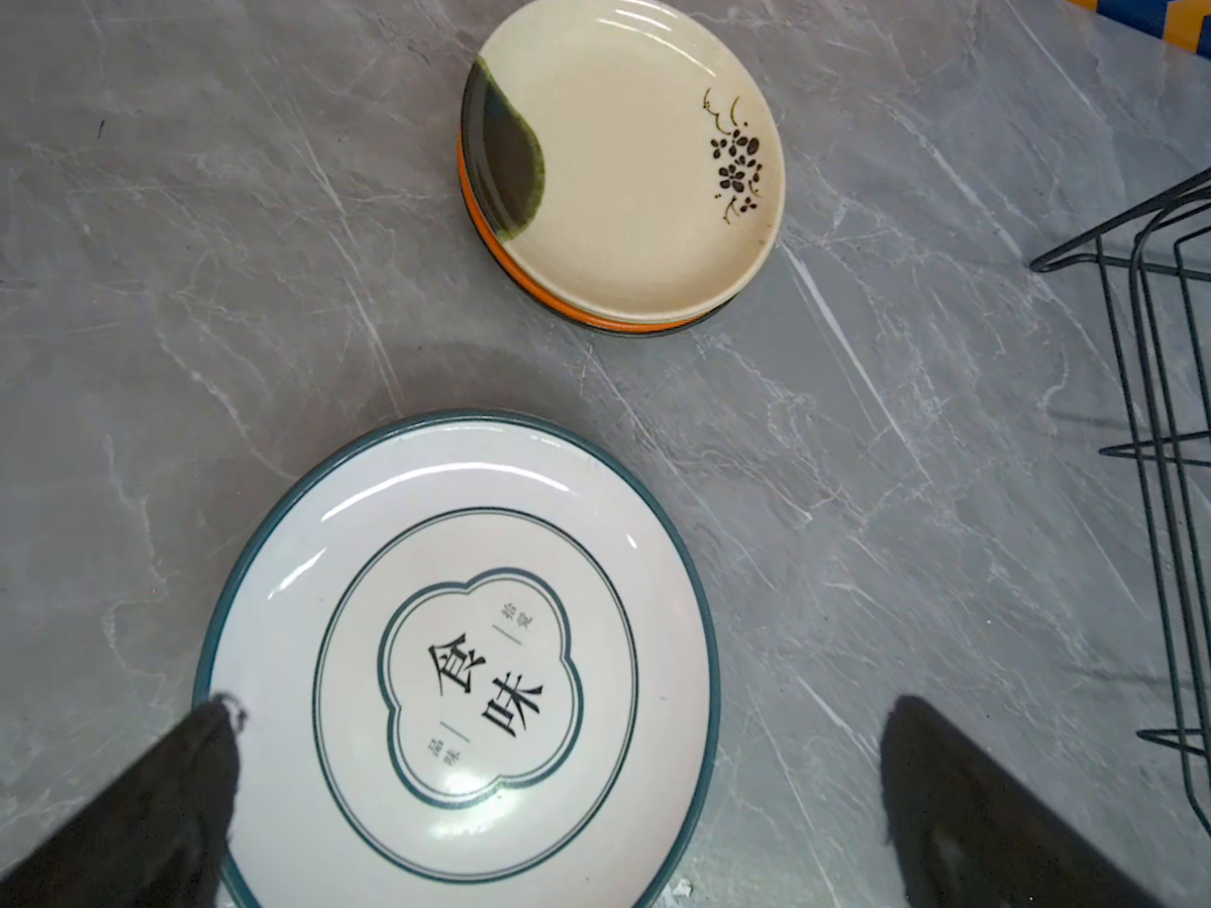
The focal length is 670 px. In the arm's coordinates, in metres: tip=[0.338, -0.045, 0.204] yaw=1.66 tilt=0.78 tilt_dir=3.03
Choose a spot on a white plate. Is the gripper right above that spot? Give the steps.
White plate: at (463, 653)
Where the gripper would land: (468, 642)
Error right in the image ≈ -0.001 m
Error up in the image ≈ -0.003 m
Image right, in the arm's axes = (cos(yaw), sin(yaw)) = (cos(1.66), sin(1.66)) = (-0.089, 0.996)
Image up, in the arm's axes = (-sin(yaw), cos(yaw)) = (-0.996, -0.089)
Move = error right × image right + error up × image up = -0.001 × (-0.089, 0.996) + (-0.003) × (-0.996, -0.089) = (0.003, -0.001) m
New position = tip + move = (0.338, -0.045) + (0.003, -0.001) = (0.341, -0.046) m
Distance to move = √(0.003² + (-0.001)²) = 0.003 m
Lined up (within 0.02 m)? 0.003 < 0.02, so yes
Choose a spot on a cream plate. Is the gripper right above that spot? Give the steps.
Cream plate: at (622, 157)
Where the gripper would land: (468, 642)
Error right in the image ≈ 0.067 m
Error up in the image ≈ 0.201 m
Image right, in the arm's axes = (cos(yaw), sin(yaw)) = (cos(1.66), sin(1.66)) = (-0.089, 0.996)
Image up, in the arm's axes = (-sin(yaw), cos(yaw)) = (-0.996, -0.089)
Move = error right × image right + error up × image up = 0.067 × (-0.089, 0.996) + 0.201 × (-0.996, -0.089) = (-0.206, 0.049) m
New position = tip + move = (0.338, -0.045) + (-0.206, 0.049) = (0.132, 0.004) m
Distance to move = √((-0.206)² + 0.049²) = 0.212 m
Lined up (within 0.02 m)? 0.212 ≥ 0.02, so no
